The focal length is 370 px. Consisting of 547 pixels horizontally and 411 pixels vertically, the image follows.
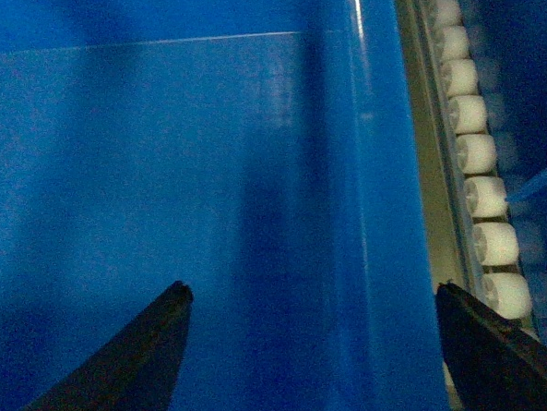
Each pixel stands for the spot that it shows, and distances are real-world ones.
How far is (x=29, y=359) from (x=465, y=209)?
30.3cm

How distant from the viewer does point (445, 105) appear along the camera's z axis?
1.017 ft

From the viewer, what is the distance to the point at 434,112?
0.313 meters

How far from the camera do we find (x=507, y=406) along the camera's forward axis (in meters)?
0.071

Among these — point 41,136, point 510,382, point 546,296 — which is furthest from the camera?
point 41,136

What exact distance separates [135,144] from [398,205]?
23.6 cm

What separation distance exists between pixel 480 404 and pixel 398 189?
0.049 metres

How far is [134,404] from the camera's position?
0.069 m

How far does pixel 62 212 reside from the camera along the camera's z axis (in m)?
0.258

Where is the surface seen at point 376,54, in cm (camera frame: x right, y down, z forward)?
(2.7, -4.0, 9.7)

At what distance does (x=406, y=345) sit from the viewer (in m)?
0.077

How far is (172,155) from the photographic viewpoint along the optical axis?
0.877 feet

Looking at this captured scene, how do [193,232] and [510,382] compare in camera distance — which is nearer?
[510,382]

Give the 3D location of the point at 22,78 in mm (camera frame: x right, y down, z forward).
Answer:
(-201, -102, 299)

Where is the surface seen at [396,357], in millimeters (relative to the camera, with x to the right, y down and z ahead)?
(25, 32, 76)

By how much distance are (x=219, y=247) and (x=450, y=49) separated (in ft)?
0.875

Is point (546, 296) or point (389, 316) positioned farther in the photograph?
point (546, 296)

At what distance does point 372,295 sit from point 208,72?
25.2 centimetres

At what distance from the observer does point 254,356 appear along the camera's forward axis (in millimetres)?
208

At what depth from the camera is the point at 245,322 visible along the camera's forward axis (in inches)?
8.60

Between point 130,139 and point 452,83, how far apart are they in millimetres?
266

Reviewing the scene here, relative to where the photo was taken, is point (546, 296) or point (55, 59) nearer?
point (546, 296)

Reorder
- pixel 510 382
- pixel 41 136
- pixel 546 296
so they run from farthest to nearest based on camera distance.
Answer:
pixel 41 136 → pixel 546 296 → pixel 510 382
